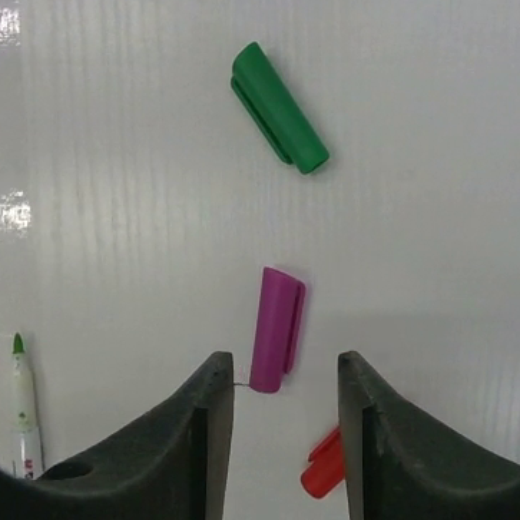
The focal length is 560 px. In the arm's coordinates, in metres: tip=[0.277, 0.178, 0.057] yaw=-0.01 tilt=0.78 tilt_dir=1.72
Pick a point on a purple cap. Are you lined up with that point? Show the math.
Purple cap: pixel (281, 290)
Spot straight below the gripper: (305, 334)
Error right in the image ~ -0.007 m
Error up in the image ~ 0.016 m
Image right, in the arm's axes = (cos(yaw), sin(yaw)) = (cos(-0.01), sin(-0.01)) = (1.000, -0.010)
Image up, in the arm's axes = (-sin(yaw), cos(yaw)) = (0.010, 1.000)
Move = error right * image right + error up * image up = -0.007 * (1.000, -0.010) + 0.016 * (0.010, 1.000) = (-0.007, 0.016) m
New position = tip + move = (0.277, 0.178) + (-0.007, 0.016) = (0.270, 0.194) m
Length of the move = sqrt((-0.007)**2 + 0.016**2) = 0.017 m
Lined up (within 0.02 m)? 0.017 < 0.02, so yes
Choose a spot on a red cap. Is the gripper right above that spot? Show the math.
Red cap: pixel (325, 474)
Spot straight below the gripper: (305, 334)
Error right in the image ~ 0.007 m
Error up in the image ~ -0.047 m
Image right, in the arm's axes = (cos(yaw), sin(yaw)) = (cos(-0.01), sin(-0.01)) = (1.000, -0.010)
Image up, in the arm's axes = (-sin(yaw), cos(yaw)) = (0.010, 1.000)
Move = error right * image right + error up * image up = 0.007 * (1.000, -0.010) + (-0.047) * (0.010, 1.000) = (0.007, -0.047) m
New position = tip + move = (0.277, 0.178) + (0.007, -0.047) = (0.284, 0.131) m
Length of the move = sqrt(0.007**2 + (-0.047)**2) = 0.048 m
Lined up (within 0.02 m)? 0.048 >= 0.02, so no
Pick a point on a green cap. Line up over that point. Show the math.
Green cap: pixel (258, 85)
Spot straight below the gripper: (305, 334)
Error right in the image ~ -0.013 m
Error up in the image ~ 0.079 m
Image right, in the arm's axes = (cos(yaw), sin(yaw)) = (cos(-0.01), sin(-0.01)) = (1.000, -0.010)
Image up, in the arm's axes = (-sin(yaw), cos(yaw)) = (0.010, 1.000)
Move = error right * image right + error up * image up = -0.013 * (1.000, -0.010) + 0.079 * (0.010, 1.000) = (-0.012, 0.079) m
New position = tip + move = (0.277, 0.178) + (-0.012, 0.079) = (0.265, 0.257) m
Length of the move = sqrt((-0.012)**2 + 0.079**2) = 0.080 m
Lined up before moving (within 0.02 m)? 0.080 >= 0.02, so no
